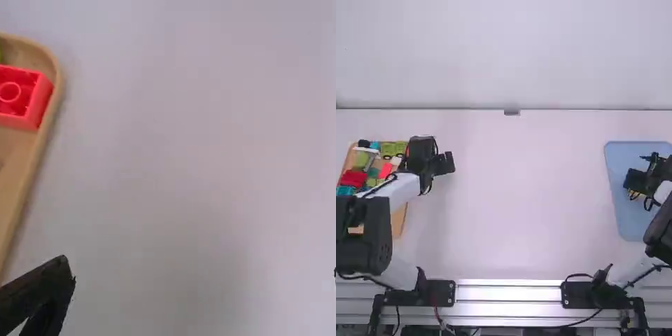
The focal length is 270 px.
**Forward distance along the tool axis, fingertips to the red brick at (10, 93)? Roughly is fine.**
95mm

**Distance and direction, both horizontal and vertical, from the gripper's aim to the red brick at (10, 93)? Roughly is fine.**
116mm to the left, 43mm up

